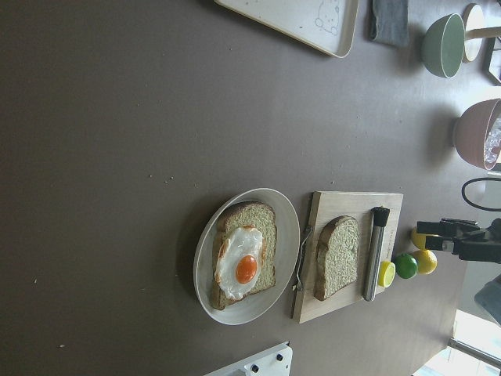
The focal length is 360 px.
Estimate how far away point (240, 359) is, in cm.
57.8
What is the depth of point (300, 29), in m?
0.530
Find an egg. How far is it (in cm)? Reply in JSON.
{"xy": [239, 265], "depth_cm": 48.9}
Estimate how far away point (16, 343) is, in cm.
34.6
